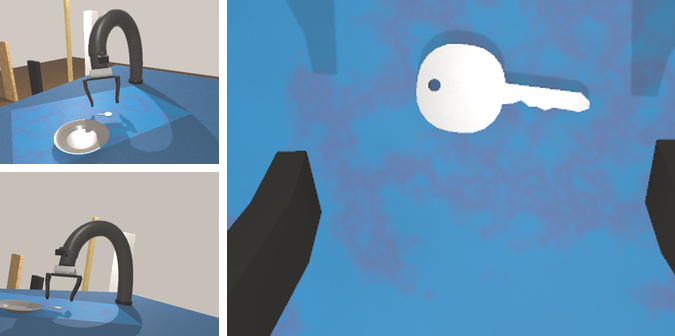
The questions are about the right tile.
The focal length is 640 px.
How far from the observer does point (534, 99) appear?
7.73 inches

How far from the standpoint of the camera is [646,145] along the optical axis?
0.647 ft

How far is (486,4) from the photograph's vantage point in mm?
196

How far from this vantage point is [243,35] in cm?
20.7

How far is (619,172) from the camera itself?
7.86 inches

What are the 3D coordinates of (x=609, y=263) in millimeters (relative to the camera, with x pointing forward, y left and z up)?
(204, -51, -30)

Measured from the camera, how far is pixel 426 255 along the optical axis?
211 mm

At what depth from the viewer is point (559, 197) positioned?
203mm

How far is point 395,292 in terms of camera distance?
0.703 ft

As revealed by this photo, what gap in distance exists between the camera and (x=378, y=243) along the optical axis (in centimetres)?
21.2
